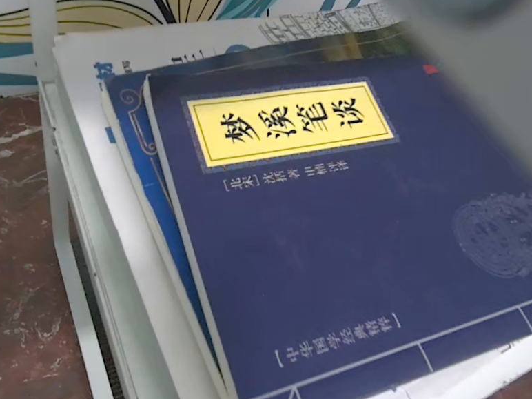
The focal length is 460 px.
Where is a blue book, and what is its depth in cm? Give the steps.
Position in the image: (382, 251)
Opposite edges: (315, 64), (440, 368)
Size in the image = √((440 − 315)² + (368 − 64)²) = 329 px
True size ≈ 13.1 cm
Distance = focal length × true size / size in the image = 460 × 13.1 / 329 = 18.3 cm
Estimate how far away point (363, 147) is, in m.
0.20
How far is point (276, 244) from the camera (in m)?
0.17
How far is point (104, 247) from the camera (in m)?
0.18
